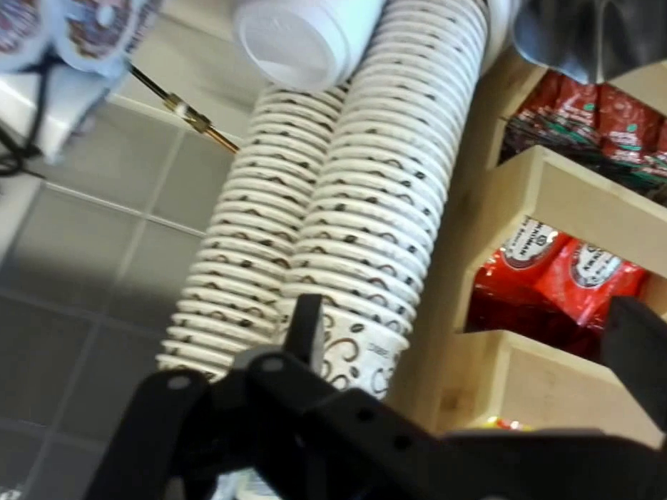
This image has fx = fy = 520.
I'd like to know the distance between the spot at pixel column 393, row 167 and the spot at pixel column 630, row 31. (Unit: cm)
16.7 cm

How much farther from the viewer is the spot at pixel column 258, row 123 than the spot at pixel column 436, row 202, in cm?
6.4 cm

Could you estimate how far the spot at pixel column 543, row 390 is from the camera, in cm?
31.4 cm

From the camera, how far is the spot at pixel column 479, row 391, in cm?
30.8 cm

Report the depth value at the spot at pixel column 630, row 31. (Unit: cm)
18.2 cm

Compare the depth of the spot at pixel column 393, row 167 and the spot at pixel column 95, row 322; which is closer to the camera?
the spot at pixel column 393, row 167

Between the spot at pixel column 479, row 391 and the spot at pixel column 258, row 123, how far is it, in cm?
25.5 cm

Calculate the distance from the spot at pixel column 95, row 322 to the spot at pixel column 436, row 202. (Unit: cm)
33.5 cm

